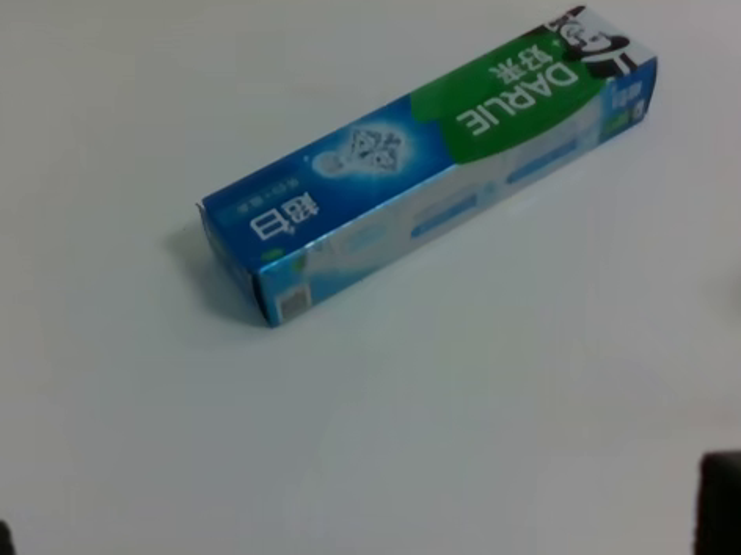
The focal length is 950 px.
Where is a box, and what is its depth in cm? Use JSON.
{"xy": [310, 224], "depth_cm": 42.5}
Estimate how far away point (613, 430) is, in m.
0.41
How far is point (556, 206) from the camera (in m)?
0.48
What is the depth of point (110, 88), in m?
0.56
